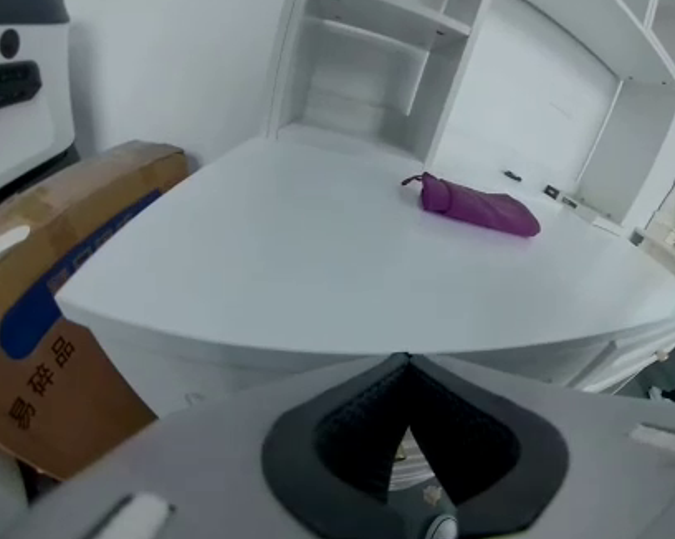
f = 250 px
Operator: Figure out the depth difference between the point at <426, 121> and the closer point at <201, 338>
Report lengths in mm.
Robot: 293 millimeters.
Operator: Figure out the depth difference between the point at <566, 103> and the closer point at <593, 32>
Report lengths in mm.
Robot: 197 millimeters.
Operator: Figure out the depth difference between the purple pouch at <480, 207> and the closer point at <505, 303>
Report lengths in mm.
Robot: 90 millimeters.
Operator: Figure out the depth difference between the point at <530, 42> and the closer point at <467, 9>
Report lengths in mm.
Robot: 109 millimeters.
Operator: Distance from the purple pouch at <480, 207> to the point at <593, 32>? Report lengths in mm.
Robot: 698 millimeters.
